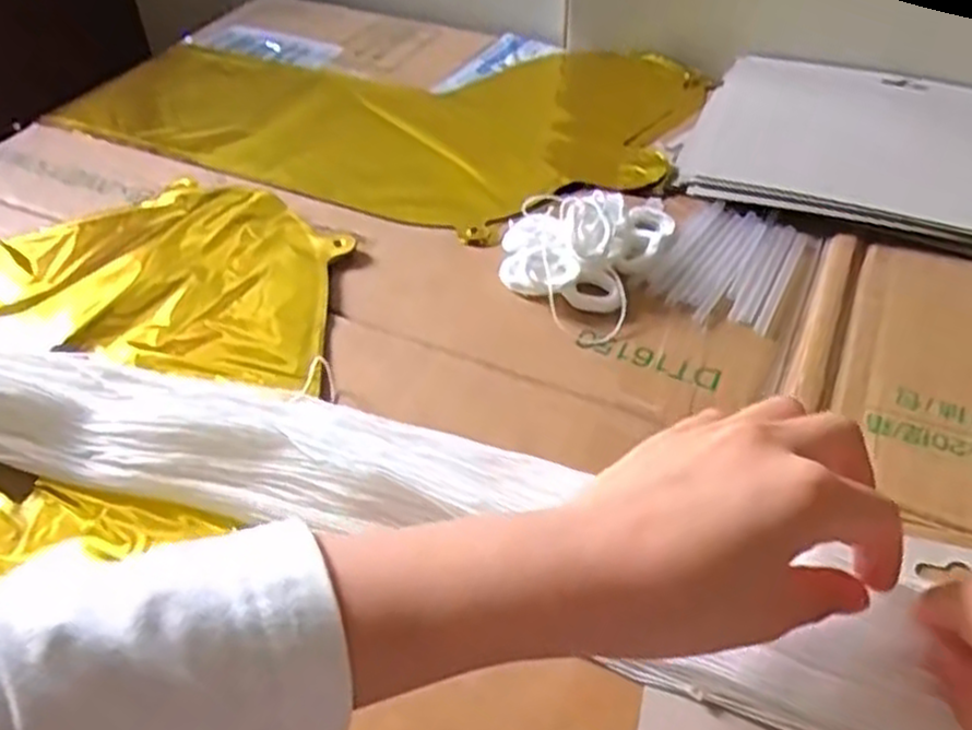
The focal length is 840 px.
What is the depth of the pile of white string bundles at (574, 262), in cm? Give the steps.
Opposite edges: (659, 200), (578, 342)
Actual size ≈ 7.8 cm
Apparent size = √((659 − 578)² + (342 − 200)²) = 163 px
Depth = focal length × actual size ÷ apparent size = 840 × 7.8 ÷ 163 = 40.2 cm
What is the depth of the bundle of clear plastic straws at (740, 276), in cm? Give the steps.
Opposite edges: (661, 256), (777, 310)
Actual size ≈ 6.3 cm
Apparent size = √((777 − 661)² + (310 − 256)²) = 128 px
Depth = focal length × actual size ÷ apparent size = 840 × 6.3 ÷ 128 = 41.3 cm
